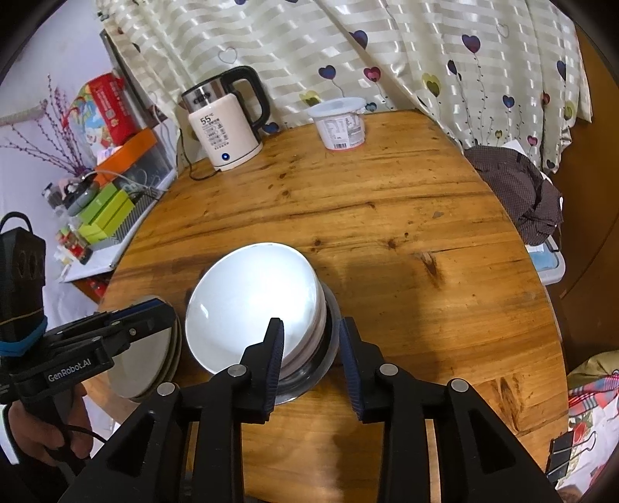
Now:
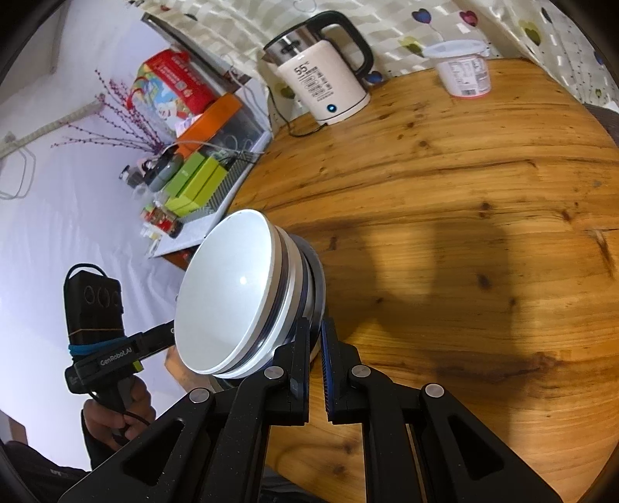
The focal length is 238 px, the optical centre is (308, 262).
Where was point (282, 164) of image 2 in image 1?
[178, 204]
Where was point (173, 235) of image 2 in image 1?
[83, 261]
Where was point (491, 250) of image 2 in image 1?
hidden
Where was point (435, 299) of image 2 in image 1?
hidden
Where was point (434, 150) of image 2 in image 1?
[292, 199]
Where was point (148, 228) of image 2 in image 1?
[61, 252]
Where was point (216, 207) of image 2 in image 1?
[121, 238]
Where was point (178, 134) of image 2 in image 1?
[98, 162]
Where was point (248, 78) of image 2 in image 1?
[165, 118]
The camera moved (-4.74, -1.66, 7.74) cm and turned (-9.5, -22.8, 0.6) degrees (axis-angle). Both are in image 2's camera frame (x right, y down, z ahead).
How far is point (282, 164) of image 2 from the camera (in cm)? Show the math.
Same point in image 1: (178, 204)
Lens distortion: too large to triangulate
Depth ≈ 48.7 cm
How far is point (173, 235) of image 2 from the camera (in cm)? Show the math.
Same point in image 1: (83, 261)
Lens distortion: too large to triangulate
Depth ≈ 76.8 cm
